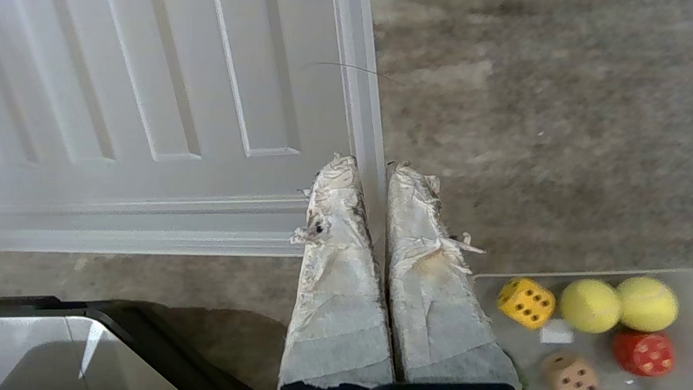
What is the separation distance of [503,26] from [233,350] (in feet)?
1.955

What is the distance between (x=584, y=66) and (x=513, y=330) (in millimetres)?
380

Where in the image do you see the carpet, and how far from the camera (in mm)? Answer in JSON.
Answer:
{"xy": [565, 123], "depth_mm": 620}

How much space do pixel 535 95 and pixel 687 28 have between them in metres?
0.233

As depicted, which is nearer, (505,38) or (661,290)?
(661,290)

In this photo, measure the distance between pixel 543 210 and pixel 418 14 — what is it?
1.076ft

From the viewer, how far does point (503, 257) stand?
0.607 meters

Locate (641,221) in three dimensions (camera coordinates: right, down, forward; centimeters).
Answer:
(40.2, 3.7, 60.7)

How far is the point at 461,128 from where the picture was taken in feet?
2.045

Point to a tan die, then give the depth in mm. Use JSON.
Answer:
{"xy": [572, 380], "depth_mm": 542}

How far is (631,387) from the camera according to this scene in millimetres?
585

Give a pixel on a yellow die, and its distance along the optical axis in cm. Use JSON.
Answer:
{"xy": [526, 302], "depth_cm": 54.8}

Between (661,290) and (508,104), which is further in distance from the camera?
(508,104)

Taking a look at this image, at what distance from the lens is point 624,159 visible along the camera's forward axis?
0.614 metres

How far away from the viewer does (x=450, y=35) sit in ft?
2.082

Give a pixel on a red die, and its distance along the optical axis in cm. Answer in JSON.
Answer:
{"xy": [644, 352], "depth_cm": 54.2}

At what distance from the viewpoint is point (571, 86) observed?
62.4cm

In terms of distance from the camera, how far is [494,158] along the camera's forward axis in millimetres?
618

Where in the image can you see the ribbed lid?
[121, 89]

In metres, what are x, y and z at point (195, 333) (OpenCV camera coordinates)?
(-0.213, 0.196, 0.610)

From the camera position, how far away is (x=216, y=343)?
1.994 ft
